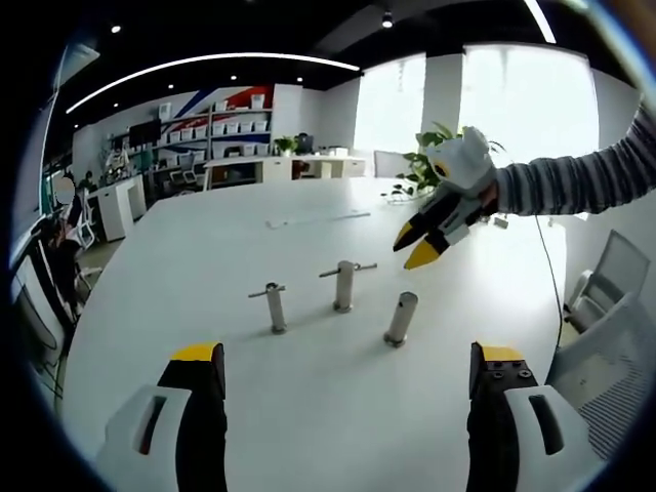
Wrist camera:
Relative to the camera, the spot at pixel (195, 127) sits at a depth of 11.2 feet.
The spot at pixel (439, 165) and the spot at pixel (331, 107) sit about 18.3 feet from each other.
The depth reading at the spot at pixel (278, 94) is 13.6 feet.
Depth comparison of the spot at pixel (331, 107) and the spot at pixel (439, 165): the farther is the spot at pixel (331, 107).
